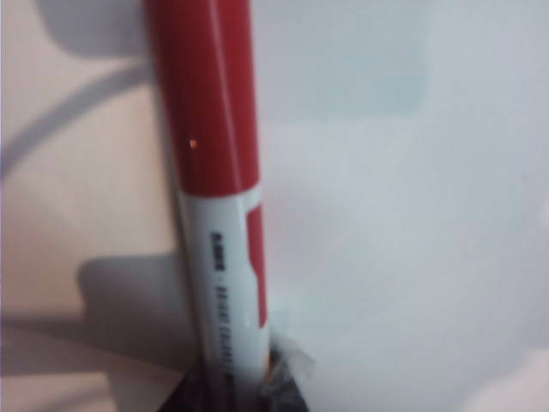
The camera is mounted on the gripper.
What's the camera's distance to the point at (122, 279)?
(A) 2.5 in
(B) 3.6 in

B

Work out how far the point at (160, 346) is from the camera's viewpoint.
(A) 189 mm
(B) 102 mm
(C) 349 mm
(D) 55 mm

B

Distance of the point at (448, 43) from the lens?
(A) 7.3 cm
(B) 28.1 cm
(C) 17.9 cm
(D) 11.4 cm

A

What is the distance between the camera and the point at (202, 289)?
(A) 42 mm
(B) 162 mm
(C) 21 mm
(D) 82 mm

D

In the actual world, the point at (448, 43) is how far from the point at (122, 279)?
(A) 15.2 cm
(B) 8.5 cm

B

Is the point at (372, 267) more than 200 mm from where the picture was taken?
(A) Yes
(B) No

B

